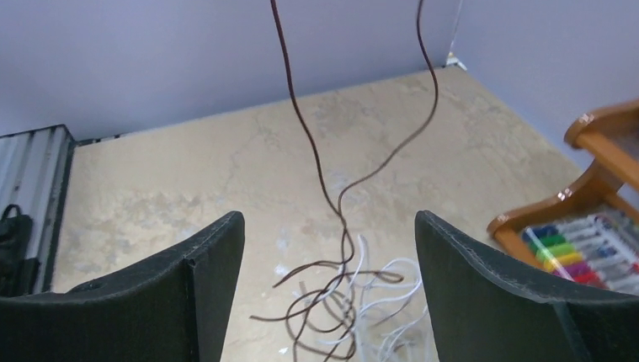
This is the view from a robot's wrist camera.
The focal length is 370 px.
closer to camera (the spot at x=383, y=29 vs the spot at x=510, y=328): spot at x=510, y=328
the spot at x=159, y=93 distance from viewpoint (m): 0.624
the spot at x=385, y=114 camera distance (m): 0.616
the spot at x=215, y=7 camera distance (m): 0.559
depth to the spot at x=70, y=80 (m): 0.566
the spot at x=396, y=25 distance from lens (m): 0.680
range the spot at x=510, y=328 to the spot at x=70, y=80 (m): 0.673
